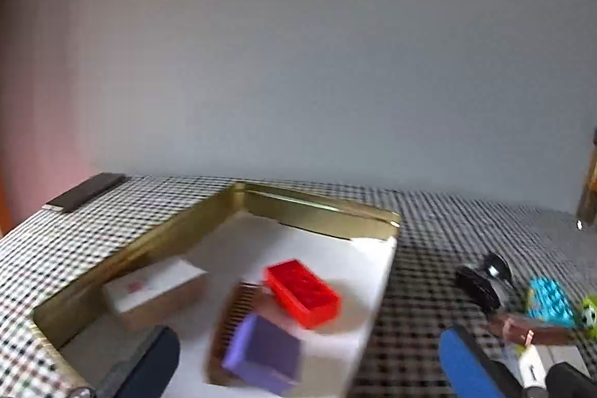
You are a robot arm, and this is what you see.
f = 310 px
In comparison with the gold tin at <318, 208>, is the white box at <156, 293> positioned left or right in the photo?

Left

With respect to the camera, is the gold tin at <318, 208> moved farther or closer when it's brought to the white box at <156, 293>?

Closer

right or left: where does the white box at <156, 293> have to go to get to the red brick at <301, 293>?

Right

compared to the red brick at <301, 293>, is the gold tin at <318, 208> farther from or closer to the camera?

Farther

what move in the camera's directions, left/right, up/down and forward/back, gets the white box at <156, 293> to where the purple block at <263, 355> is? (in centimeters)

8.4 cm to the right, 2.4 cm down, 4.2 cm back

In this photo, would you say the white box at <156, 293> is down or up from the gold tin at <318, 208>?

Down

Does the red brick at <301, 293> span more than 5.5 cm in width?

Nope

